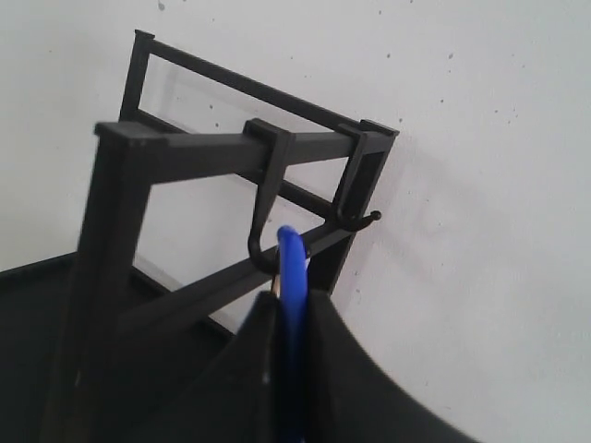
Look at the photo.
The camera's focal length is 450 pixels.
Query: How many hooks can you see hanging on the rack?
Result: Two hooks
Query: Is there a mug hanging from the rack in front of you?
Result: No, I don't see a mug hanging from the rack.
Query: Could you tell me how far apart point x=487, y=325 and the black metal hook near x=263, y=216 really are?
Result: Approx. 7.8in
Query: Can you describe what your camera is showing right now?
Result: I see a black frame with hooks hanging from it against a pale, speckled surface, with a long blue object in front.
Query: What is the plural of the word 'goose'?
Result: Geese
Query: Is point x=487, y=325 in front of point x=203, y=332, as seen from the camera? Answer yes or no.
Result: Yes
